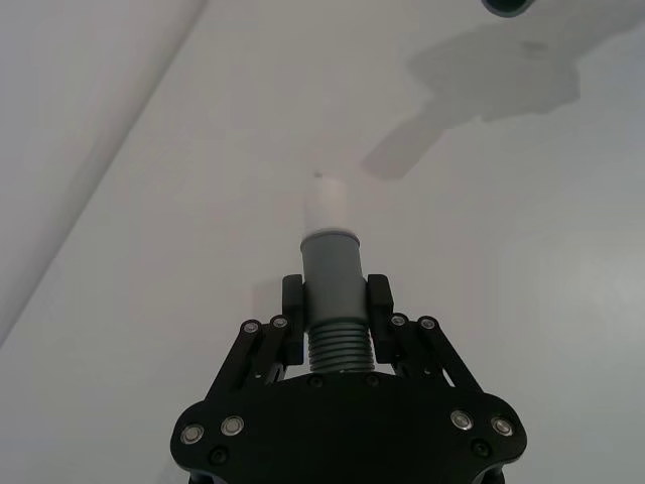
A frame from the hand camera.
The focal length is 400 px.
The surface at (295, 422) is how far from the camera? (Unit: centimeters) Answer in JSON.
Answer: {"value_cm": 9.5}
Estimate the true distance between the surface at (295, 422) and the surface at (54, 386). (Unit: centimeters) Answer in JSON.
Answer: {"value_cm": 18.8}
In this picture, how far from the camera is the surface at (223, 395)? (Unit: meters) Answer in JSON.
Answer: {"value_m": 0.104}
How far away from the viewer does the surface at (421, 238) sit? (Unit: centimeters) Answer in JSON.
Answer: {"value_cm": 24.5}
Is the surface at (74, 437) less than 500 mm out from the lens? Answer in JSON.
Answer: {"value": true}
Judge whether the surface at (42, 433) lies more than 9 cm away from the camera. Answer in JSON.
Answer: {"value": true}
